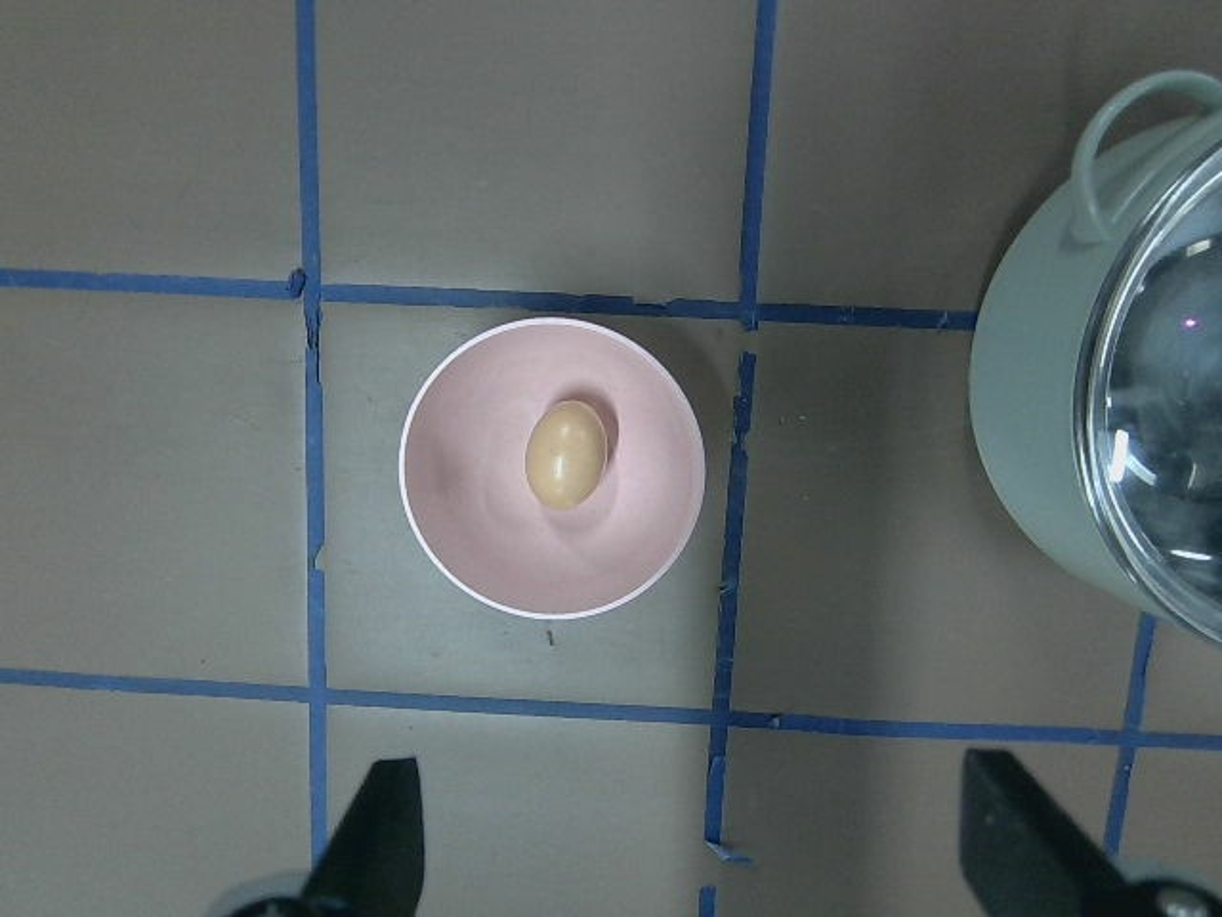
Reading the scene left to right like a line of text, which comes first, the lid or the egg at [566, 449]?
the egg

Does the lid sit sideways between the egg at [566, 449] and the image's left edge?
no

